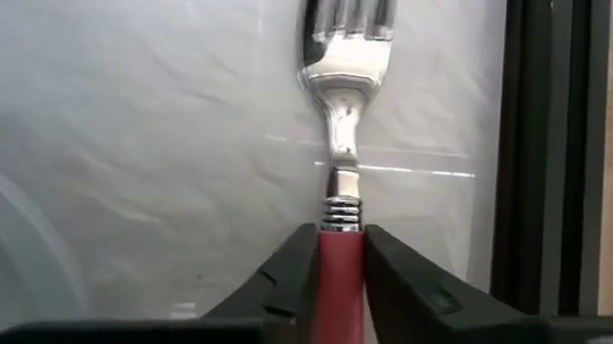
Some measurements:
Query: What's the distance to the fork seen at <347, 49> from the camera position in cm?
Result: 10.2
Query: camera to pixel <280, 161> distance pls
Measure in cm.
Result: 10.3
Query: If I'm looking through this camera, how far away is pixel <176, 112> in cm?
Result: 9.9
